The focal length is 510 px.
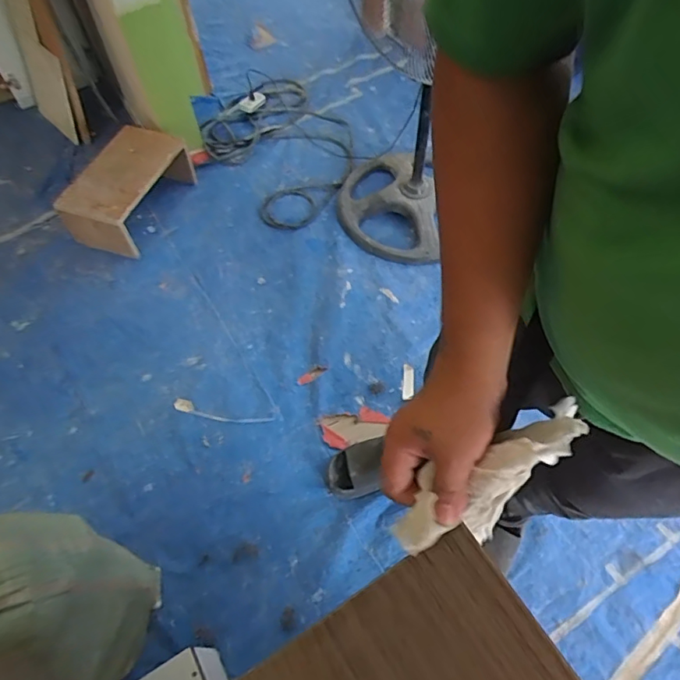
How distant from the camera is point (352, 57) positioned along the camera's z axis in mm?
2149

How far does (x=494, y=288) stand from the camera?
365mm

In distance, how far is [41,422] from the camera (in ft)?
4.323

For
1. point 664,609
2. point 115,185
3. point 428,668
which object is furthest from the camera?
point 115,185

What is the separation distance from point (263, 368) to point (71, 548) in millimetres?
672

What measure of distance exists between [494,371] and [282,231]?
1.376 metres

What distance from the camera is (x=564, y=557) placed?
42.03 inches

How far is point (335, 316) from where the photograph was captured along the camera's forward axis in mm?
1439

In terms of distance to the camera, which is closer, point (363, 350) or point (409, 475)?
point (409, 475)

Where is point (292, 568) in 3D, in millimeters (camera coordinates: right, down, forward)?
(-104, 499, 1101)

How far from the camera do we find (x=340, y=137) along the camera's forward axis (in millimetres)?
1870

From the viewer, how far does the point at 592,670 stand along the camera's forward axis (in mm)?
994

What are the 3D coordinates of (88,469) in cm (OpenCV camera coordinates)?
(-61.4, 31.5, 123.5)

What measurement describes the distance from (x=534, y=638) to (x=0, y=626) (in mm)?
615

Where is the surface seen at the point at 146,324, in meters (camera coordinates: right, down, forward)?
(-0.560, -0.046, 1.468)

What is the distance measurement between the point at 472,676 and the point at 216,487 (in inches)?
37.77

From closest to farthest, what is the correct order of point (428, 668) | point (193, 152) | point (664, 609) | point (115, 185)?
point (428, 668), point (664, 609), point (115, 185), point (193, 152)

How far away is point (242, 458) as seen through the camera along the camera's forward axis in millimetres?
1240

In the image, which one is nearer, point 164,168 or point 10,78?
point 164,168

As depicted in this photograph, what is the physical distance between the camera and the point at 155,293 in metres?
1.524

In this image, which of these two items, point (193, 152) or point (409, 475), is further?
point (193, 152)

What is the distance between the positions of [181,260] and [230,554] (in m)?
0.897

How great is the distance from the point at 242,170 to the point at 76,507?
1.198 meters
